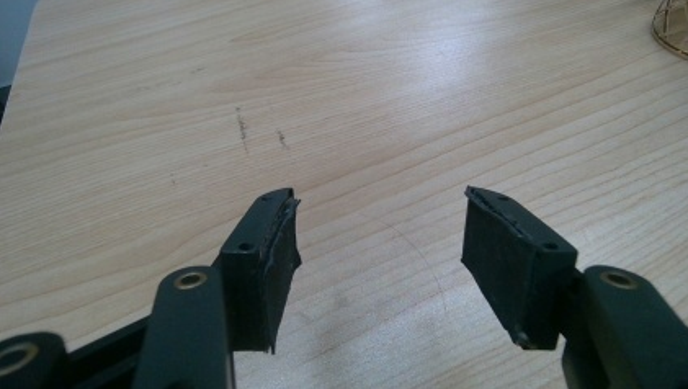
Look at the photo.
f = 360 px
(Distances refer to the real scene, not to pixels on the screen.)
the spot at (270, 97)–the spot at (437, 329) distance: 17.0 centimeters.
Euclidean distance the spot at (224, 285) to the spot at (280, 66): 20.8 centimeters.
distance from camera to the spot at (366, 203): 17.5 centimeters.
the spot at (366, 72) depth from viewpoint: 23.5 centimeters.
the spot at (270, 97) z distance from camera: 23.0 centimeters.
